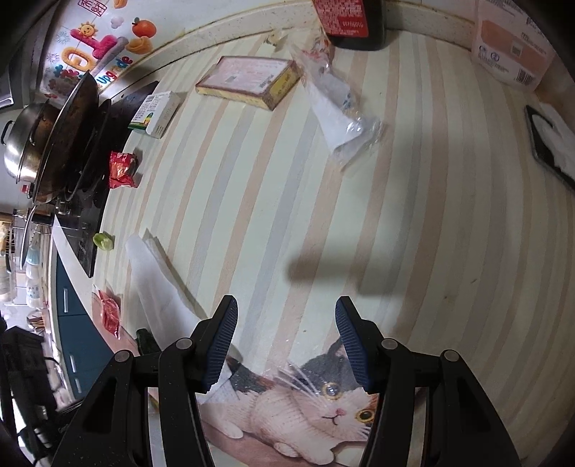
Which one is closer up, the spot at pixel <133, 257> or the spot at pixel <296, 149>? The spot at pixel <296, 149>.
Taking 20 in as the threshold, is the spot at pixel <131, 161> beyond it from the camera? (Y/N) N.
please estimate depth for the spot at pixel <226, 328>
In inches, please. 4 in.
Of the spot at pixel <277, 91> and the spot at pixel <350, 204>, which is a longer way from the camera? The spot at pixel <277, 91>.
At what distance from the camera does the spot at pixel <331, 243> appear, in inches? 6 in.
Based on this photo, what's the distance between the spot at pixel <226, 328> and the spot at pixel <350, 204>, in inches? 4 in.
